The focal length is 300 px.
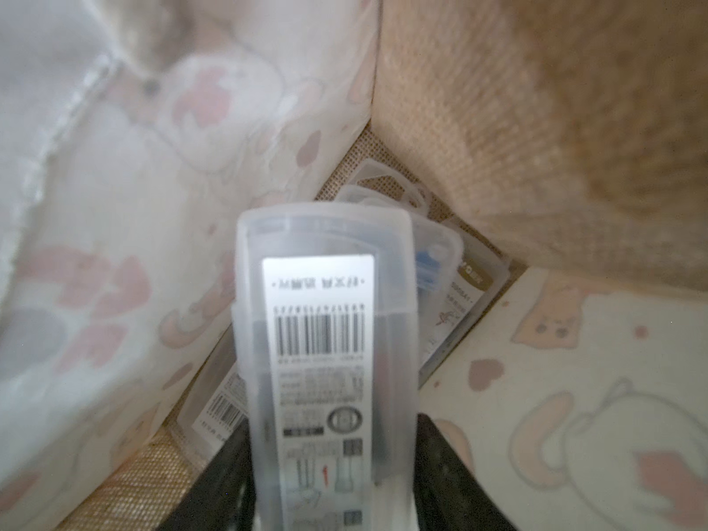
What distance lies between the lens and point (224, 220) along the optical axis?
0.089 m

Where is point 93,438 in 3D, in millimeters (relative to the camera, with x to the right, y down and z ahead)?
(-87, 54, 93)

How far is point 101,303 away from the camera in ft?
0.216

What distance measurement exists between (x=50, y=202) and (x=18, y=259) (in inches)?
0.41

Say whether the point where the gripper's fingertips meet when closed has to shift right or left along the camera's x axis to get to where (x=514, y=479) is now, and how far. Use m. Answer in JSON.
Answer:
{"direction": "right", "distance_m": 0.054}

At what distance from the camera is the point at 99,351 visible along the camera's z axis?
73 millimetres

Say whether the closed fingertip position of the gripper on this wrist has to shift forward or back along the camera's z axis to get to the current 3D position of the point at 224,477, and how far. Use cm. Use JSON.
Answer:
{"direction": "back", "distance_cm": 2.8}

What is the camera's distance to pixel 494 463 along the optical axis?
0.334ft

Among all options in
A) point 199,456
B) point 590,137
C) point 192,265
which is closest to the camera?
point 590,137

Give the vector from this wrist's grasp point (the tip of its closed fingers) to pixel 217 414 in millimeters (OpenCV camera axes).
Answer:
(-61, 18, 48)

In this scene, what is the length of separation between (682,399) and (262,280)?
100mm

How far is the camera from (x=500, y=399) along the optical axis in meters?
0.117

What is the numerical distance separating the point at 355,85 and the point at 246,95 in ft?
0.152

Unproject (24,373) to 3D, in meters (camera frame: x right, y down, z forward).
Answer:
(-0.068, 0.021, 0.056)

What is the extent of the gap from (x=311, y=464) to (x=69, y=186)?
0.247 feet

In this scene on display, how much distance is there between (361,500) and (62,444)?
0.086 meters

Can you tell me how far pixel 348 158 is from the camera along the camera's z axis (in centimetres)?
14.8

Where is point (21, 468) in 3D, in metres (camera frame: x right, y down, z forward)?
(-0.084, 0.048, 0.070)

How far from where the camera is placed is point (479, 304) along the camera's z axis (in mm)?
152

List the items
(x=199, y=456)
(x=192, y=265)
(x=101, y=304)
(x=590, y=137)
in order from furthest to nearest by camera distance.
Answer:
(x=199, y=456), (x=192, y=265), (x=101, y=304), (x=590, y=137)

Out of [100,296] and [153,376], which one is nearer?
[100,296]

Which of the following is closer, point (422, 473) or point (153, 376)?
point (422, 473)

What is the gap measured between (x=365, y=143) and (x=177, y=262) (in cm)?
10.4

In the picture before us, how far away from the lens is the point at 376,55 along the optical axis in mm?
92

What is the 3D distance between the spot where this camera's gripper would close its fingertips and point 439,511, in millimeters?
35

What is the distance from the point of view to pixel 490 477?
100mm

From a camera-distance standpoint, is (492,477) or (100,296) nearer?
(100,296)
